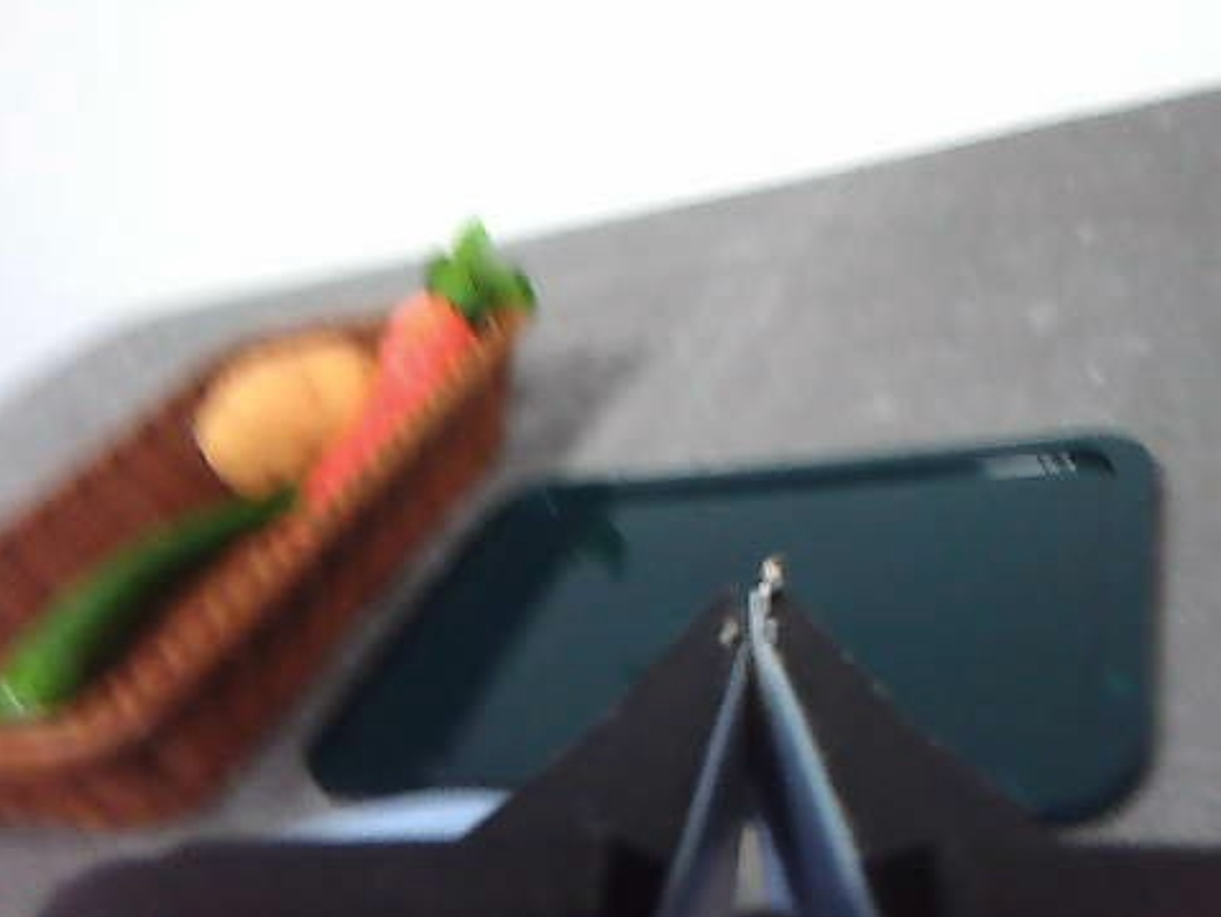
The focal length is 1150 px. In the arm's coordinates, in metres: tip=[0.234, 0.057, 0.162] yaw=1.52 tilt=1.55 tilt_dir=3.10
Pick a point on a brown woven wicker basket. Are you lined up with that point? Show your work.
Brown woven wicker basket: pixel (164, 724)
Spot straight below the gripper: below the image
Gap right in the image: about -0.209 m
Gap up in the image: about 0.182 m
Image right, in the arm's axes = (cos(yaw), sin(yaw)) = (cos(1.52), sin(1.52)) = (0.051, 0.999)
Image up, in the arm's axes = (-sin(yaw), cos(yaw)) = (-0.999, 0.051)
Move = gap right * image right + gap up * image up = -0.209 * (0.051, 0.999) + 0.182 * (-0.999, 0.051) = (-0.192, -0.200) m
New position = tip + move = (0.234, 0.057) + (-0.192, -0.200) = (0.042, -0.143) m
Distance to move = sqrt((-0.192)^2 + (-0.200)^2) = 0.277 m
Lined up (within 0.02 m)? 0.277 >= 0.02, so no
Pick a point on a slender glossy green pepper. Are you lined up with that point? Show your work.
Slender glossy green pepper: pixel (98, 614)
Spot straight below the gripper: below the image
Gap right in the image: about -0.286 m
Gap up in the image: about 0.275 m
Image right, in the arm's axes = (cos(yaw), sin(yaw)) = (cos(1.52), sin(1.52)) = (0.051, 0.999)
Image up, in the arm's axes = (-sin(yaw), cos(yaw)) = (-0.999, 0.051)
Move = gap right * image right + gap up * image up = -0.286 * (0.051, 0.999) + 0.275 * (-0.999, 0.051) = (-0.289, -0.272) m
New position = tip + move = (0.234, 0.057) + (-0.289, -0.272) = (-0.055, -0.215) m
Distance to move = sqrt((-0.289)^2 + (-0.272)^2) = 0.397 m
Lined up (within 0.02 m)? 0.397 >= 0.02, so no
